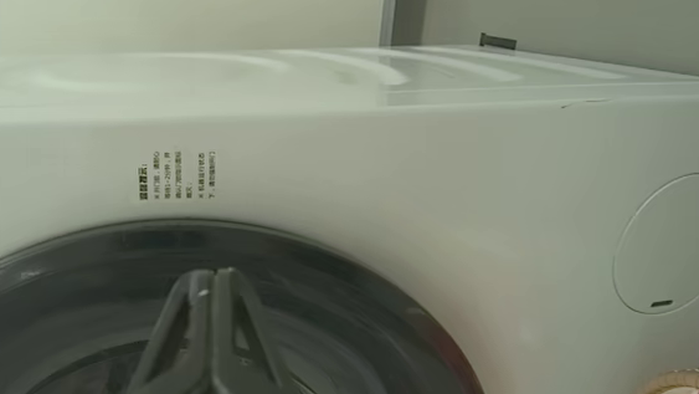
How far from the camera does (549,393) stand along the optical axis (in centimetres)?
50.4

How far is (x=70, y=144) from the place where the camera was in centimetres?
35.0

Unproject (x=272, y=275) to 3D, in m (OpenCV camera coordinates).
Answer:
(-0.050, 0.050, 0.391)

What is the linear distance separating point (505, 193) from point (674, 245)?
0.491 ft

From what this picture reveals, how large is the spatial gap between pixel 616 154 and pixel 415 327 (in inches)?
7.22

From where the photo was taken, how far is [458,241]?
17.52 inches

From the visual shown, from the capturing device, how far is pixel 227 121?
1.238ft

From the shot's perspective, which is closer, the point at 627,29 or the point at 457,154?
the point at 457,154

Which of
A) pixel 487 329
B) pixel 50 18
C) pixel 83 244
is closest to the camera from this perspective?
pixel 83 244

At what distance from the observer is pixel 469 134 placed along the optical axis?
1.407 feet

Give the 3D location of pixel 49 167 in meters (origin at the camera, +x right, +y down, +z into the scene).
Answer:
(-0.180, -0.020, 0.348)

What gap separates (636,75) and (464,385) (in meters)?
0.315

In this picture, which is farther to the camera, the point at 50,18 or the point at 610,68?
the point at 50,18

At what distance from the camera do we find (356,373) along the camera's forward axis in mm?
432

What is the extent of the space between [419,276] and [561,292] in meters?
0.115

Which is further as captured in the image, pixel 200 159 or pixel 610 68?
pixel 610 68

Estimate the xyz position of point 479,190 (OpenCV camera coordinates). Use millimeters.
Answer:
(86, -3, 440)

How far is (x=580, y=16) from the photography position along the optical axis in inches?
29.12

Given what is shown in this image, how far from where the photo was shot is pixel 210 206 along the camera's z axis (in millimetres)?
385

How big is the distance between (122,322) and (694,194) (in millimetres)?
422

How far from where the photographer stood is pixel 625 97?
1.512ft

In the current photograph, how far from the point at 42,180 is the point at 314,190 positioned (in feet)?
0.561

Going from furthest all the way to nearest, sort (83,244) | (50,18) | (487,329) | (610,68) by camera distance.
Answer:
1. (50,18)
2. (610,68)
3. (487,329)
4. (83,244)
